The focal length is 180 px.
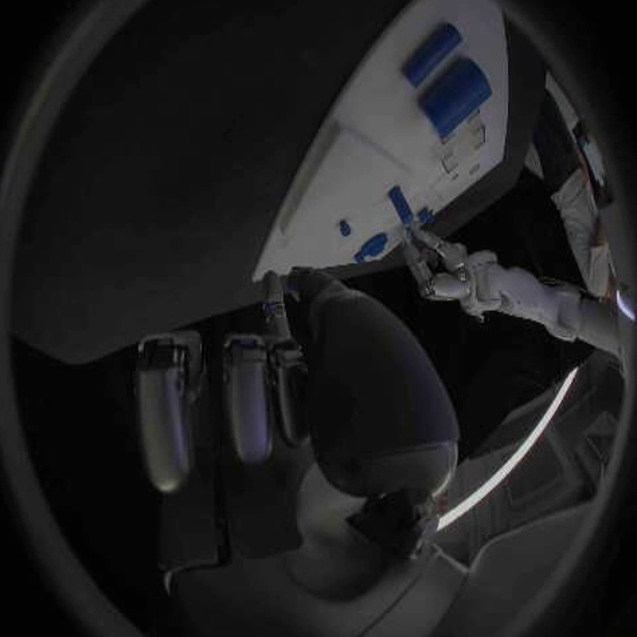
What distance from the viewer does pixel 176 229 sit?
12.1 centimetres

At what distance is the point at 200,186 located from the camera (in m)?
0.10

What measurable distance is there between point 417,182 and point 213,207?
24.6cm

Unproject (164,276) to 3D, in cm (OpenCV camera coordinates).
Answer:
(-17.0, -3.7, 15.6)

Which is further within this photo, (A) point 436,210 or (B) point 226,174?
(A) point 436,210

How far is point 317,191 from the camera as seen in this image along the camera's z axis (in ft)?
0.46

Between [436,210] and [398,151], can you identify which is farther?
[436,210]

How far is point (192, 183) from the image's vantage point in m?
0.10

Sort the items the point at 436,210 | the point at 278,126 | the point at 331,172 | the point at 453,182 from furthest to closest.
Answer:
1. the point at 436,210
2. the point at 453,182
3. the point at 331,172
4. the point at 278,126

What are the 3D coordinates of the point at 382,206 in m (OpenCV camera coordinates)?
(0.084, -0.117, 0.213)

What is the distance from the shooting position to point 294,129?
0.10 meters

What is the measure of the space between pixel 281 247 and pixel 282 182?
8.3 cm

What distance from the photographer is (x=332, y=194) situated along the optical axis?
152 millimetres

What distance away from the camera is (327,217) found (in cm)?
18.5

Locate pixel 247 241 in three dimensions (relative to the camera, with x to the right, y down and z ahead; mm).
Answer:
(-78, -68, 186)

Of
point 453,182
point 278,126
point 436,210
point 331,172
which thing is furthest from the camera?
point 436,210

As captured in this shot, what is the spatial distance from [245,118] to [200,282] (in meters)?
0.17

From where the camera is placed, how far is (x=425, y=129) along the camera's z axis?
0.12 metres

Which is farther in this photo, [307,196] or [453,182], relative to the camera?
[453,182]

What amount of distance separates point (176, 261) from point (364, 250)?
0.31 metres

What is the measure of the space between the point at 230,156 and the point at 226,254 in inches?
4.07

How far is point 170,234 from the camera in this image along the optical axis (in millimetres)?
120

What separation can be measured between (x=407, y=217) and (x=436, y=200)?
18.6 centimetres
